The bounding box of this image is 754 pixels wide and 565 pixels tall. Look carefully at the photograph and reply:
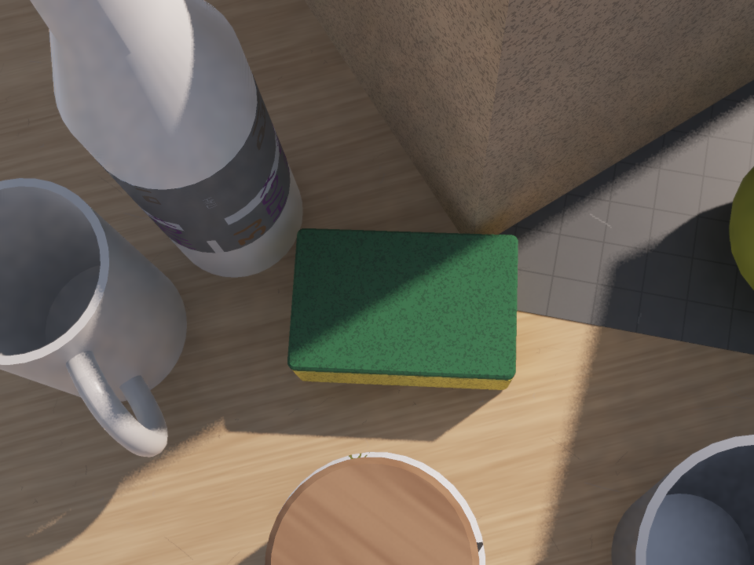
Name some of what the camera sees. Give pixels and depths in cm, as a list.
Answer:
- mug (113, 324): 32.8 cm

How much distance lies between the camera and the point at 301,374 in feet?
1.254

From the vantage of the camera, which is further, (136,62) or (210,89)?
(210,89)

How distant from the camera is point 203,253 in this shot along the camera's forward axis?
38.2 cm

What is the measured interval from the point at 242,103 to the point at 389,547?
0.464 ft

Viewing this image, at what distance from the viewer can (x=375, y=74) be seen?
0.393m

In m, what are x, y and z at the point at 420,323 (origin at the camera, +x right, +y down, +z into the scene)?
(0.017, 0.016, 0.370)

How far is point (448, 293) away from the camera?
37.2cm

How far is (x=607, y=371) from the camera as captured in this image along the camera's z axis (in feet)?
1.305

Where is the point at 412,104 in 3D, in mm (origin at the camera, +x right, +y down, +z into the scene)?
(14, -69, 361)

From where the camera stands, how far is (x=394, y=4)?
12.01 inches

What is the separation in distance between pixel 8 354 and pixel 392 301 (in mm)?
149

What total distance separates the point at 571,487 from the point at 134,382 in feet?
0.604

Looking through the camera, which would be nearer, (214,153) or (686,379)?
(214,153)

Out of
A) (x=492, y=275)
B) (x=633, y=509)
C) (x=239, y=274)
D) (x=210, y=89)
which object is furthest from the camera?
(x=239, y=274)

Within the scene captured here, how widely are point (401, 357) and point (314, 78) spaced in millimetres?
150

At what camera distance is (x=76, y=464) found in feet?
1.315

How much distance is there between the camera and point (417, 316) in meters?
0.370
